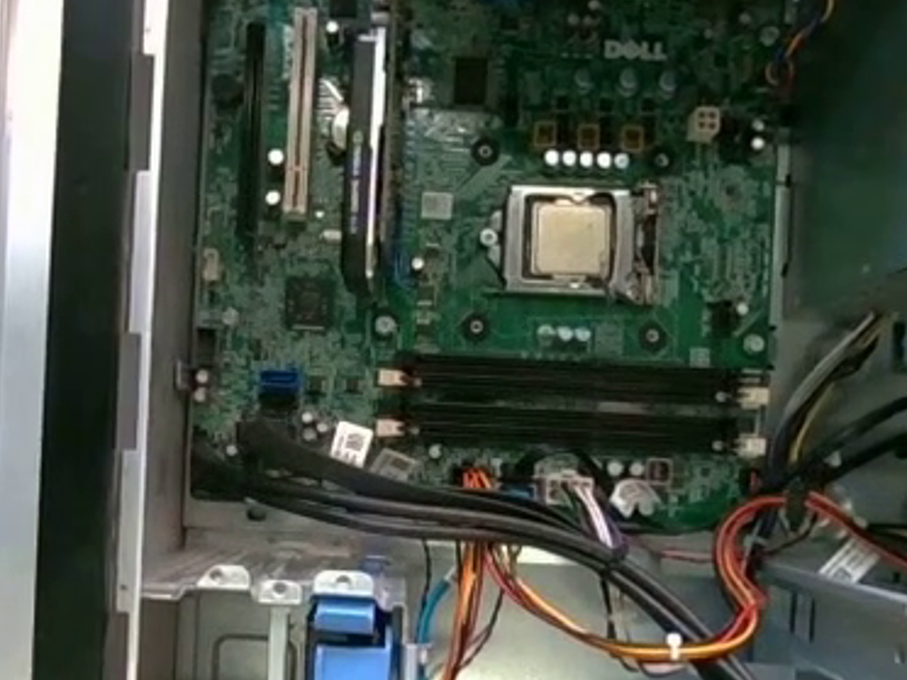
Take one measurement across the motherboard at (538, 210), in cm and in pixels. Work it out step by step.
True span ≈ 24.6 cm
Endpoints: (203, 183), (777, 230)
Span in pixels = √((777 - 203)² + (230 - 183)²) = 576 px
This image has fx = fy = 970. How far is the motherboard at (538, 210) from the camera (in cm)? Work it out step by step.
Depth = focal length · true span / span in pixels = 970 · 24.6 / 576 = 41.4 cm
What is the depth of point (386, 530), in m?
0.342
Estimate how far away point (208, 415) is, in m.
0.412
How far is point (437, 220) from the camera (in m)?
0.411
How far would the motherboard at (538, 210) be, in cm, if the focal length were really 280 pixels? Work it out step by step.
Depth = focal length · true span / span in pixels = 280 · 24.6 / 576 = 12.0 cm
